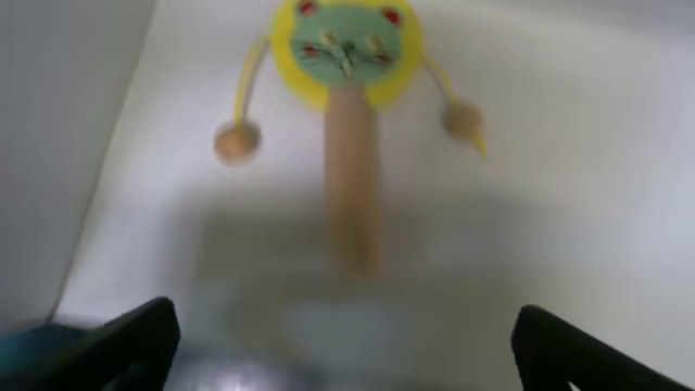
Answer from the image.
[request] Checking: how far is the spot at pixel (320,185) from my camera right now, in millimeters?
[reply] 128 mm
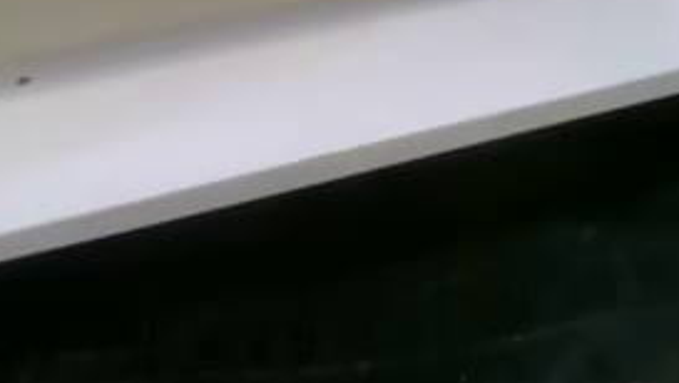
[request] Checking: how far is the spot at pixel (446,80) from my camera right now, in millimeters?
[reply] 382 mm
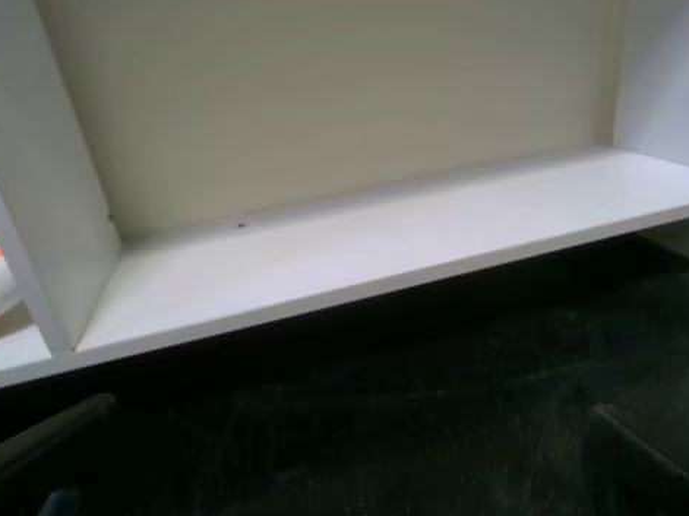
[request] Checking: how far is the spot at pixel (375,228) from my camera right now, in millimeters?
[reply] 398 mm
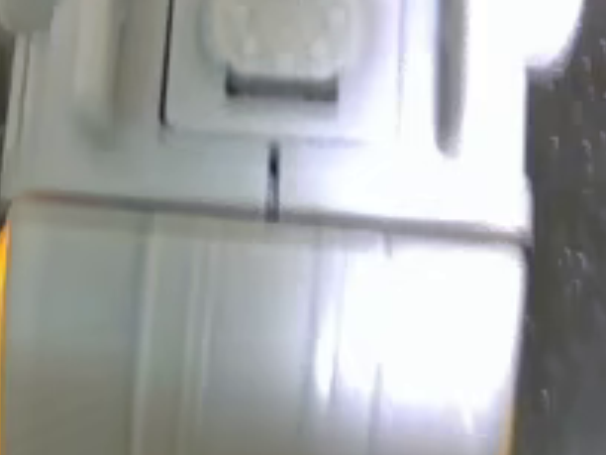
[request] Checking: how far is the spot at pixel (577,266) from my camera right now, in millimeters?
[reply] 149 mm
